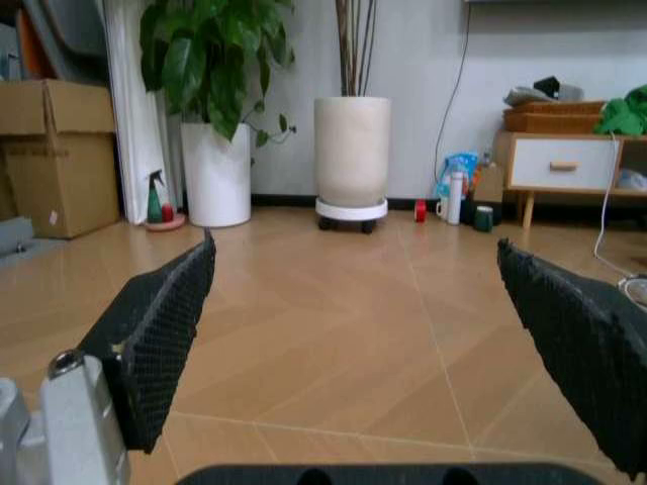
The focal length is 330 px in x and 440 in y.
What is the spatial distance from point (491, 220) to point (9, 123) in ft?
7.770

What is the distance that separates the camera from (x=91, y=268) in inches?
50.61

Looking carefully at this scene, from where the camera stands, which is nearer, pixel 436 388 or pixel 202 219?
pixel 436 388

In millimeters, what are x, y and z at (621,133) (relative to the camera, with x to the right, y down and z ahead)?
(1538, -428, 1645)

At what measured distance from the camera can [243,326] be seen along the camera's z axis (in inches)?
37.02

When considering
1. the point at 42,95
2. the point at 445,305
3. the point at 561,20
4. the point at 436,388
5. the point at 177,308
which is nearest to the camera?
the point at 177,308

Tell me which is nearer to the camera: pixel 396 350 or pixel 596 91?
pixel 396 350

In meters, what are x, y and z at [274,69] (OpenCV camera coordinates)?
(-0.307, -0.858, 2.104)

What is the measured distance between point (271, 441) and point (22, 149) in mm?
1702

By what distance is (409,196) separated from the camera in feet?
7.034

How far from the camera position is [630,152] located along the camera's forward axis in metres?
1.738

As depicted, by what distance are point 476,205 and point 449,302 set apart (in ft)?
3.071

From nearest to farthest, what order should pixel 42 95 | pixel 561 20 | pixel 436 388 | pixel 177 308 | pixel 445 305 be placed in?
1. pixel 177 308
2. pixel 436 388
3. pixel 445 305
4. pixel 42 95
5. pixel 561 20

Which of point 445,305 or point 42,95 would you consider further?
point 42,95

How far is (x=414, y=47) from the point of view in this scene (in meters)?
1.984

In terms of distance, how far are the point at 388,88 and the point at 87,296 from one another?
5.824ft

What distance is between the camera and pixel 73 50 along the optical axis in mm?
1759

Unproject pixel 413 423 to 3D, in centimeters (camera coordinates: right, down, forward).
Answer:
(18.4, 26.7, 64.3)

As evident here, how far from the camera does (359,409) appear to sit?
0.673 meters

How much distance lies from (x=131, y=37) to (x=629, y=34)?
2.737 metres

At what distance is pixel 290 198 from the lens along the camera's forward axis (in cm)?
223.2

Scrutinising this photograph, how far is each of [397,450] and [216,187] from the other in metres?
1.438

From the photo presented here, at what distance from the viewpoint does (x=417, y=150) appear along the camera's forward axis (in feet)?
6.847
